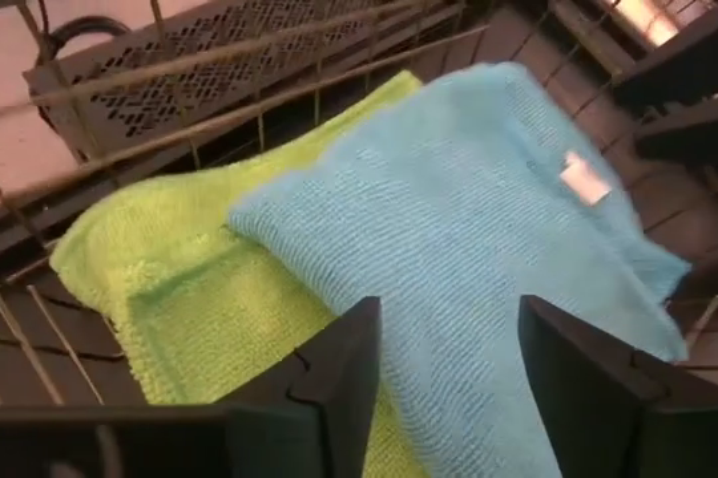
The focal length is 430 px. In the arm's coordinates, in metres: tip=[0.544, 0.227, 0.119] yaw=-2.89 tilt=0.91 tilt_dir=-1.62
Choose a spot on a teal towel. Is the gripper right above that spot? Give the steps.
Teal towel: at (491, 227)
Going straight down, the gripper lands at: (409, 349)
Error right in the picture ~ 0.035 m
Error up in the picture ~ 0.053 m
Picture right, in the arm's axes = (cos(yaw), sin(yaw)) = (cos(-2.89), sin(-2.89)) = (-0.969, -0.249)
Picture up, in the arm's axes = (-sin(yaw), cos(yaw)) = (0.249, -0.969)
Move = error right * picture right + error up * picture up = 0.035 * (-0.969, -0.249) + 0.053 * (0.249, -0.969) = (-0.021, -0.060) m
Target = tip + move = (0.544, 0.227) + (-0.021, -0.060) = (0.523, 0.167) m
Distance to move = sqrt((-0.021)**2 + (-0.060)**2) = 0.064 m
Lined up (within 0.02 m)? 0.064 >= 0.02, so no
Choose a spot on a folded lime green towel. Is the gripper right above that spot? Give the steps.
Folded lime green towel: at (185, 278)
Going straight down, the gripper lands at: (409, 349)
Error right in the picture ~ -0.073 m
Error up in the picture ~ 0.025 m
Picture right, in the arm's axes = (cos(yaw), sin(yaw)) = (cos(-2.89), sin(-2.89)) = (-0.969, -0.249)
Picture up, in the arm's axes = (-sin(yaw), cos(yaw)) = (0.249, -0.969)
Move = error right * picture right + error up * picture up = -0.073 * (-0.969, -0.249) + 0.025 * (0.249, -0.969) = (0.077, -0.006) m
Target = tip + move = (0.544, 0.227) + (0.077, -0.006) = (0.621, 0.221) m
Distance to move = sqrt(0.077**2 + (-0.006)**2) = 0.077 m
Lined up (within 0.02 m)? 0.077 >= 0.02, so no
